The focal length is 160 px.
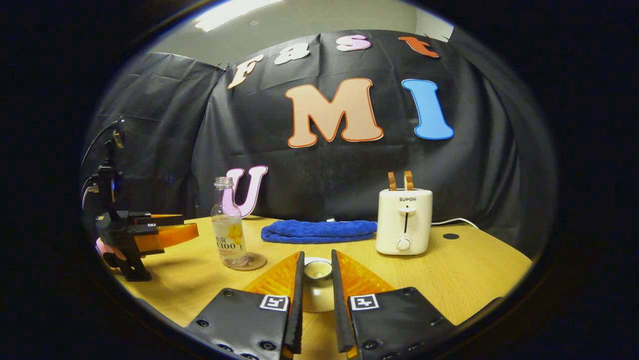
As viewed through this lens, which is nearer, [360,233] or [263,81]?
[360,233]

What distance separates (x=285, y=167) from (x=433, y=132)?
67.4 centimetres

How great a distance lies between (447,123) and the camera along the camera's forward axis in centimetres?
44.2

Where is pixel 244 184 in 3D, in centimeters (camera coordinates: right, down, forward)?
(-43.1, 0.0, 83.7)

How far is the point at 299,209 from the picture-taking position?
0.75 m

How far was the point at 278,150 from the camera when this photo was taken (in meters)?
0.75

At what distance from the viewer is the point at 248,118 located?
0.80 m

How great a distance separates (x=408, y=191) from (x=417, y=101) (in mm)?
487

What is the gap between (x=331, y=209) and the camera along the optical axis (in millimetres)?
704

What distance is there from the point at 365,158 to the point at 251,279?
0.58 m

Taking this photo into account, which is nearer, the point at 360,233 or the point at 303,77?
the point at 360,233

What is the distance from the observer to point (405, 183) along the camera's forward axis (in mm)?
435

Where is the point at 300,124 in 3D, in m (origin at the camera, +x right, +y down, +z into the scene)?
(-0.090, -0.305, 0.675)

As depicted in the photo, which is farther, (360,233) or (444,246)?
(360,233)

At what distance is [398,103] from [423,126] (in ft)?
0.49

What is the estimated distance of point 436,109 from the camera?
45.5 cm

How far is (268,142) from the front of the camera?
76.1 cm
